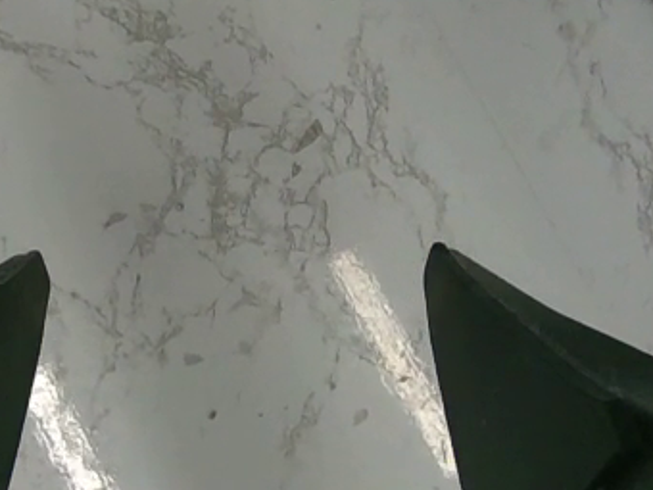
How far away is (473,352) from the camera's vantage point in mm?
124

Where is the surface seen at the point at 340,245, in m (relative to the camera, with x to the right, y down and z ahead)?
(0.008, -0.001, 0.460)

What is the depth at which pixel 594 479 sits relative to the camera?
0.084 m

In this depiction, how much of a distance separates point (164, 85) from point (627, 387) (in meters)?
0.391

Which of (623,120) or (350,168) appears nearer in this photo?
(350,168)

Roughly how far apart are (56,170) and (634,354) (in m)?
0.379

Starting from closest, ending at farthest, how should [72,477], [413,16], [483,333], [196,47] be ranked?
[483,333] → [72,477] → [196,47] → [413,16]

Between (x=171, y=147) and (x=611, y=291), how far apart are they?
0.956 feet

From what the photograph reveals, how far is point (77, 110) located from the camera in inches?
16.69

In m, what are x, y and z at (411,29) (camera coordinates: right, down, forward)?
(0.054, -0.138, 0.481)

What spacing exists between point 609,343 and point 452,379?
0.128ft

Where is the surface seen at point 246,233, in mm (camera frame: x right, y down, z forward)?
(-48, -7, 446)

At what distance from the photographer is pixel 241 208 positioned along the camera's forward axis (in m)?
0.446

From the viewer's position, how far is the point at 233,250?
1.453 feet

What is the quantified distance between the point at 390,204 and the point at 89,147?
7.28 inches

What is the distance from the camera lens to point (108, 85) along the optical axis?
0.430 meters

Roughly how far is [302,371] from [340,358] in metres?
0.024

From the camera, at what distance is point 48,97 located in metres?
0.420

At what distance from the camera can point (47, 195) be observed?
0.417m

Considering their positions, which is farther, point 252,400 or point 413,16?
point 413,16

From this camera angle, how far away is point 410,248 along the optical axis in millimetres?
471

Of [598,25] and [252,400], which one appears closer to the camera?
[252,400]

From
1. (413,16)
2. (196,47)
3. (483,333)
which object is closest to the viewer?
(483,333)
